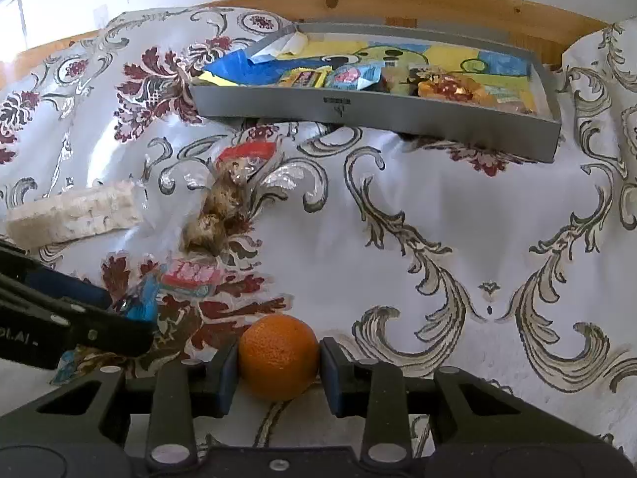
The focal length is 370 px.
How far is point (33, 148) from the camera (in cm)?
35.6
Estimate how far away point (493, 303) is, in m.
0.18
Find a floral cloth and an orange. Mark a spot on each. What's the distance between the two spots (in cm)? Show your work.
Floral cloth: pixel (422, 253), depth ≈ 22.4 cm
Orange: pixel (279, 349), depth ≈ 12.6 cm
Offset across the image ≈ 9.8 cm
Depth offset = 22.4 - 12.6 = 9.8 cm
Distance = sqrt(offset across the image^2 + depth offset^2) = sqrt(9.8^2 + 9.8^2) = 13.9 cm
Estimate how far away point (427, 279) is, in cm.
20.8
